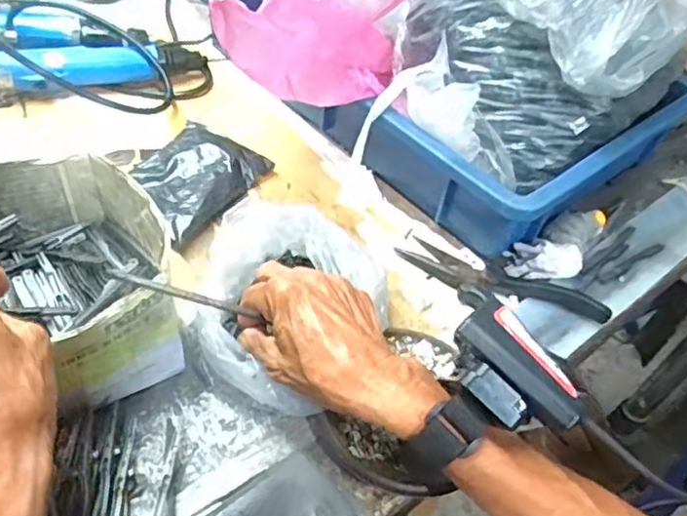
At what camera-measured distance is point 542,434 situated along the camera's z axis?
3.661 ft

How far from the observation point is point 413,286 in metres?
0.497

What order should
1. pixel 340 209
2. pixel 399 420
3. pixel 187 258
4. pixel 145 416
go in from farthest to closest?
pixel 340 209 → pixel 187 258 → pixel 145 416 → pixel 399 420

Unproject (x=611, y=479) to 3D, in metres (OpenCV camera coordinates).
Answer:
(0.474, 0.393, 1.165)

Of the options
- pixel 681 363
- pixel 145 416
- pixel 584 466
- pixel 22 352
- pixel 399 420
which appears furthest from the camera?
pixel 584 466

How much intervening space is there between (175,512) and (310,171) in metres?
0.320

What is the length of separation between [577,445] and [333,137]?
84.0 centimetres

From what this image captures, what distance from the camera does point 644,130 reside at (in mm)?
554

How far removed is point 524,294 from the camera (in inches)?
19.40

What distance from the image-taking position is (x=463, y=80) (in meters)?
0.531

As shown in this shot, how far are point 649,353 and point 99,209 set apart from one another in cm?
119.1

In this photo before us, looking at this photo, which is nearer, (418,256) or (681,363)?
(418,256)

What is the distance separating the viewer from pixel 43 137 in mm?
551

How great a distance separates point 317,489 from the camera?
1.192 feet

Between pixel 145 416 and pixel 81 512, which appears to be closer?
pixel 81 512

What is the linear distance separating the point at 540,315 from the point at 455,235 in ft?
0.327

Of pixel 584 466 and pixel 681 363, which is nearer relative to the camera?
pixel 681 363

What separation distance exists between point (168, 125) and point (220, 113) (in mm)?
52

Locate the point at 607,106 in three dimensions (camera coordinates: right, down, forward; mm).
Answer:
(206, -118, 516)

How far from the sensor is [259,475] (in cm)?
36.6

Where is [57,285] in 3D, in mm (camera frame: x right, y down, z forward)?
(-178, 17, 384)

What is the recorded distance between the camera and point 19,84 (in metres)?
0.563

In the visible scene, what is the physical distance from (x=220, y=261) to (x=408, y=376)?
149 millimetres
